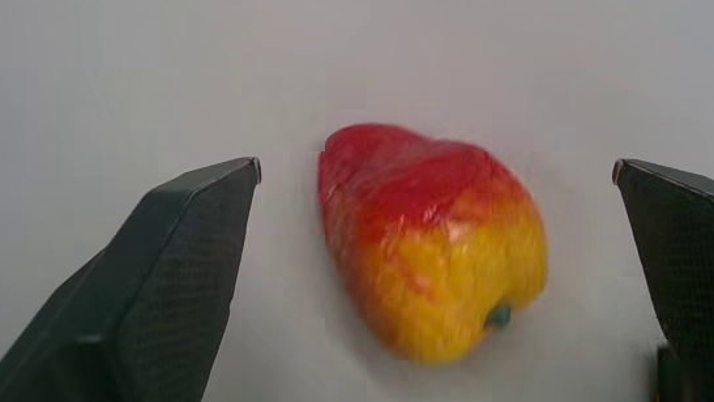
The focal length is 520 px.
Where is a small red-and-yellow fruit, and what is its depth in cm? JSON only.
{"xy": [434, 260], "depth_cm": 12.3}
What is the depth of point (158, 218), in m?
0.07
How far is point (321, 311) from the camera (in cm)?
15.1
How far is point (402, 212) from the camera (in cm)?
12.9
